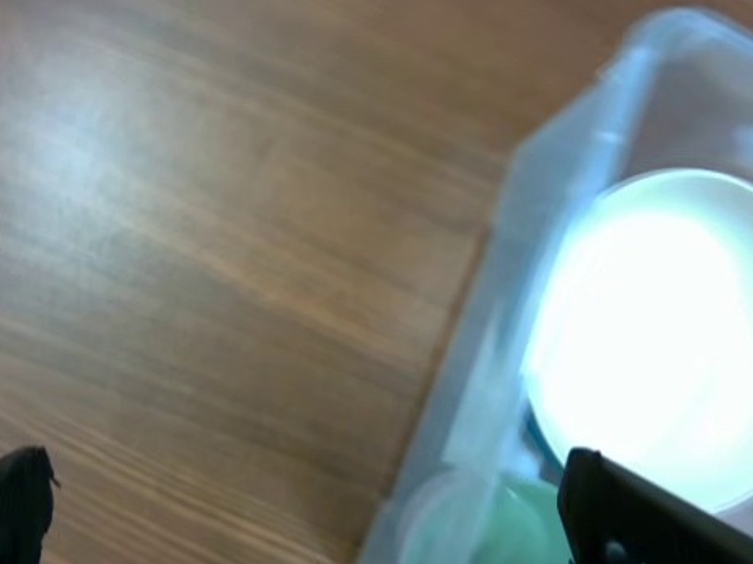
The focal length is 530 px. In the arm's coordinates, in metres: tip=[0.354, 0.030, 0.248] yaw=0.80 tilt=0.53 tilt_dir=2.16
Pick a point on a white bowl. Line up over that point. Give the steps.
White bowl: at (677, 363)
Spot straight below the gripper: (260, 359)
Gap right in the image ≈ 0.281 m
Gap up in the image ≈ -0.001 m
Image right, in the arm's axes = (cos(yaw), sin(yaw)) = (cos(0.80), sin(0.80)) = (0.697, 0.717)
Image up, in the arm's axes = (-sin(yaw), cos(yaw)) = (-0.717, 0.697)
Move = gap right × image right + gap up × image up = 0.281 × (0.697, 0.717) + (-0.001) × (-0.717, 0.697) = (0.197, 0.201) m
Goal = tip + move = (0.354, 0.030) + (0.197, 0.201) = (0.551, 0.231) m
Length of the move = √(0.197² + 0.201²) = 0.281 m
Lined up already (within 0.02 m)? 0.281 ≥ 0.02, so no
